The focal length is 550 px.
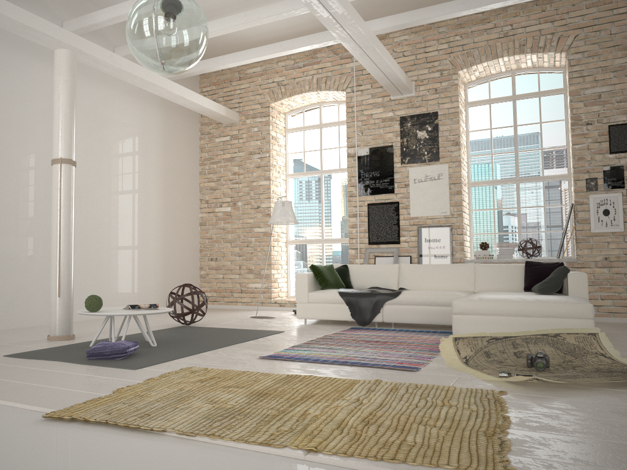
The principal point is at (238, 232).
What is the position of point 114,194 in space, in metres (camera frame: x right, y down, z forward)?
(-1.95, -0.60, 8.57)

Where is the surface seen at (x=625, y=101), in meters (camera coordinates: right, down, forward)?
(5.15, -1.74, 7.26)

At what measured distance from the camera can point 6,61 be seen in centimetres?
696

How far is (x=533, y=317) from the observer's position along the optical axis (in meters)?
4.90

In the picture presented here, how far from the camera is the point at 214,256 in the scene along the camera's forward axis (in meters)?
10.4

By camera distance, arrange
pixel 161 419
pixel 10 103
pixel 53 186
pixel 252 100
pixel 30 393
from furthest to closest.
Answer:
pixel 252 100 > pixel 10 103 > pixel 53 186 > pixel 30 393 > pixel 161 419

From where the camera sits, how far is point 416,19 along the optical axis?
7.46m

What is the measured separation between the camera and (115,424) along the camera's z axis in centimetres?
257

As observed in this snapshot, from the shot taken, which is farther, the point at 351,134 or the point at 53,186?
the point at 351,134

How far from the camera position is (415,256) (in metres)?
8.52

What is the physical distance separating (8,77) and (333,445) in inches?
254

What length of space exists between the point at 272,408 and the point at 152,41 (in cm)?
214

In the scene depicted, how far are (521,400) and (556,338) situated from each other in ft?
5.20

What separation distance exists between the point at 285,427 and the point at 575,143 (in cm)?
703

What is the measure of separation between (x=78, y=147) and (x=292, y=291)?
185 inches

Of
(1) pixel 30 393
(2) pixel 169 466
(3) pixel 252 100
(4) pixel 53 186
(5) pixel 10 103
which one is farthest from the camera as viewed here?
(3) pixel 252 100

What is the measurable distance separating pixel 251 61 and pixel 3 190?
4373 millimetres

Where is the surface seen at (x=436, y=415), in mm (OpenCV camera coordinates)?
(971, 899, 2670)

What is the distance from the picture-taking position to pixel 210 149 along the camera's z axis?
10560mm

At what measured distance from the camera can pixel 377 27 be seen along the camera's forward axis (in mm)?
7728

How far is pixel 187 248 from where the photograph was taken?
403 inches

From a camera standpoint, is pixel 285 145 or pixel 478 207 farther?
pixel 285 145
